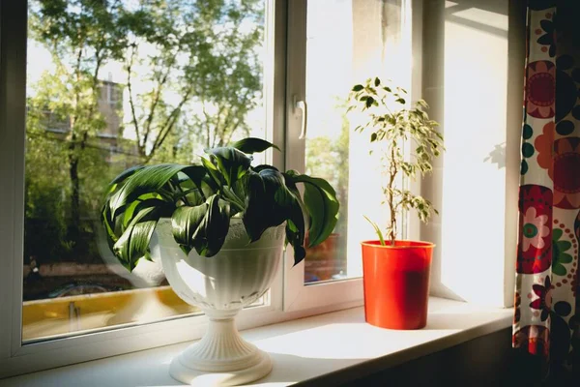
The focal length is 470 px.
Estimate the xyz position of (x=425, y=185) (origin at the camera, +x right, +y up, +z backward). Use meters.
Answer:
(0.55, 0.03, -1.90)

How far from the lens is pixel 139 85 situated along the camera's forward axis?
46.9 inches

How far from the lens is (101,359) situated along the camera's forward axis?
111 cm

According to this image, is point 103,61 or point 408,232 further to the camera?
point 408,232

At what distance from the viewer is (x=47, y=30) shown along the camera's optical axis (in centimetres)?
104

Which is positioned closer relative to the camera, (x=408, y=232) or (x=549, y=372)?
(x=549, y=372)

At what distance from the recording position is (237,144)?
1.04m

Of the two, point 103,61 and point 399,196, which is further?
point 399,196

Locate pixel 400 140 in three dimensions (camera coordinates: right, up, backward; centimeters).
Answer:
(44, 21, -183)

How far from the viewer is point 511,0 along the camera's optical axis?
5.57 feet

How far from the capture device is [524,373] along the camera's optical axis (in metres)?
1.58

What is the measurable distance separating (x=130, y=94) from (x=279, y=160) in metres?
0.48

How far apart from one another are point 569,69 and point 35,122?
5.28ft

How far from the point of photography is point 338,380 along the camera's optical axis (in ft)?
3.53

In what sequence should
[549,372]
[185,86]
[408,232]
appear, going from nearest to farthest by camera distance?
[185,86]
[549,372]
[408,232]

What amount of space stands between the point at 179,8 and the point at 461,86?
1106 millimetres

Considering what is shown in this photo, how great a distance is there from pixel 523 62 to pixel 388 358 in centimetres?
123

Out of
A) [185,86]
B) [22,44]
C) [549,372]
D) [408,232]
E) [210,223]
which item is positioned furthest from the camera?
[408,232]

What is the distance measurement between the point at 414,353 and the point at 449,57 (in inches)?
45.9

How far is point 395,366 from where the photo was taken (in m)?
1.28

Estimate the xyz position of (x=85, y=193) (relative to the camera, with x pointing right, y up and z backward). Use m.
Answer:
(-0.48, 0.00, -1.10)

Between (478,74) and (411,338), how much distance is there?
1.03 m

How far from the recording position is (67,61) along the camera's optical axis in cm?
107
